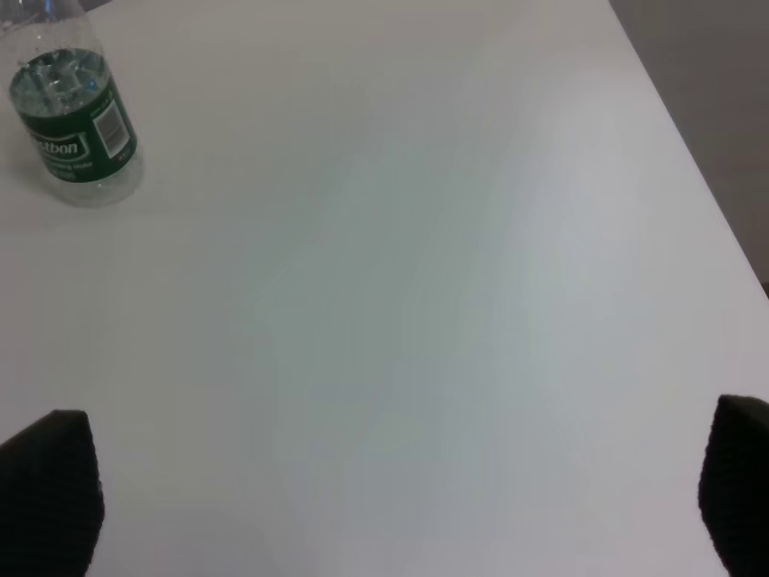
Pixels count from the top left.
How much do the fingers need to go left or right to get in line with the bottle @ (57,78) in millimeters?
left 179 mm
How far is the bottle @ (57,78) beyond where the jaws currently end, along the gripper axis in millimeters?
approximately 311 mm
In the hand cam, gripper up or down to aim squarely at the bottle @ (57,78)?
up
